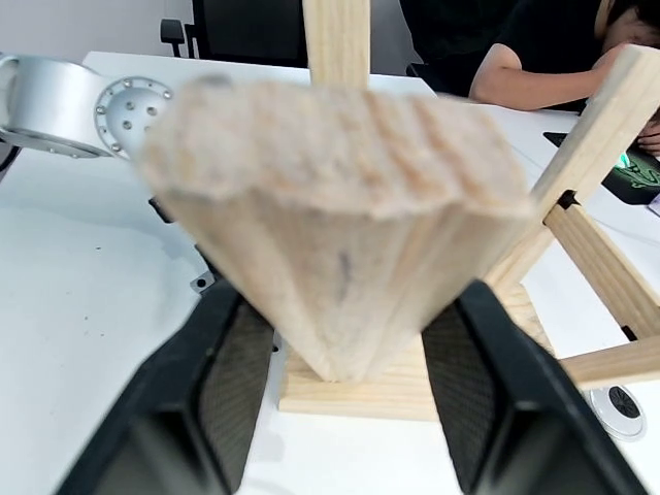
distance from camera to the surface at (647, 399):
10.0 in
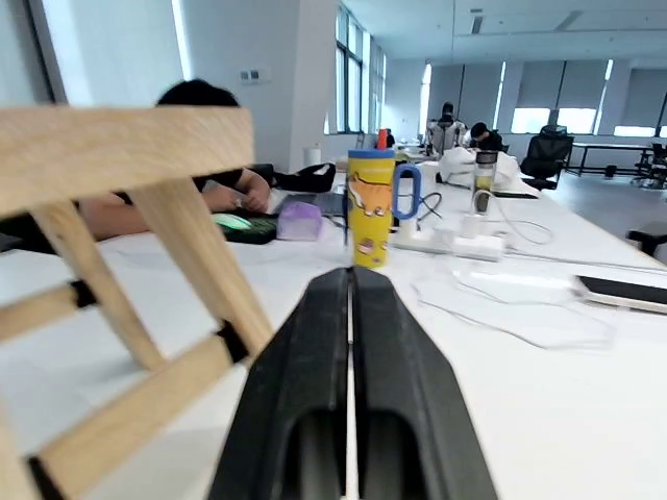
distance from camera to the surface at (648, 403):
11.3 in
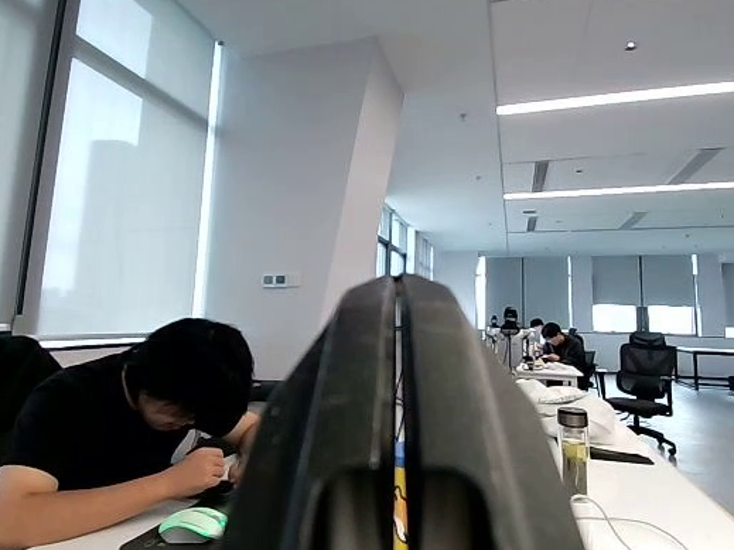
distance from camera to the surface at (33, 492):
29.3 in
